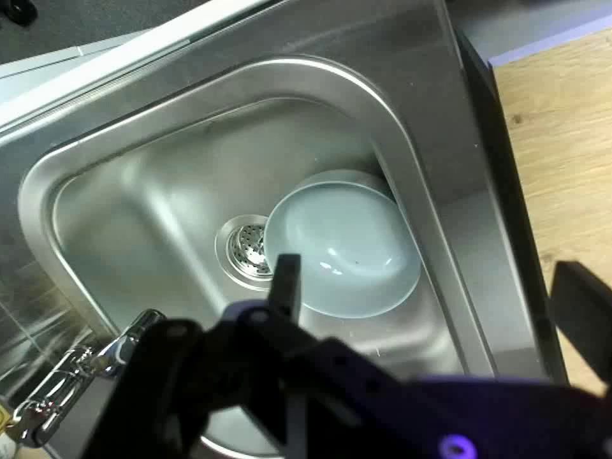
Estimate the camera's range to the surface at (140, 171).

56.7 cm

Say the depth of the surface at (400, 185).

36.9 cm

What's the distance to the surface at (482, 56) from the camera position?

35.3 cm

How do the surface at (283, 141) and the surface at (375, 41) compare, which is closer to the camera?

the surface at (375, 41)

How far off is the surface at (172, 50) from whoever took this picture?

35.1 cm

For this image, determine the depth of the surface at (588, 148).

33.1 cm

